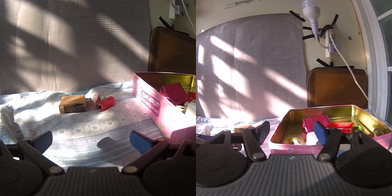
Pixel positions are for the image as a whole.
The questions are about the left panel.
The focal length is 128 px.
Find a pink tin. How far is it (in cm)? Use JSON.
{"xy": [149, 102], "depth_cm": 27.8}
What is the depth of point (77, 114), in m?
0.293
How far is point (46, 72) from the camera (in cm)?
38.1
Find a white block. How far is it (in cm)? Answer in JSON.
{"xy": [195, 112], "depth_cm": 21.0}
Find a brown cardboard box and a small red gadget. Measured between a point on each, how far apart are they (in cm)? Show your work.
Brown cardboard box: pixel (72, 104), depth ≈ 29.8 cm
Small red gadget: pixel (105, 103), depth ≈ 31.4 cm
Gap in the image plane ≈ 7.9 cm
Depth gap = 31.4 - 29.8 = 1.6 cm
Straight-line distance = √(gap in the image plane² + depth gap²) = √(7.9² + 1.6²) = 8.1 cm
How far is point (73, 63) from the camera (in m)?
0.388
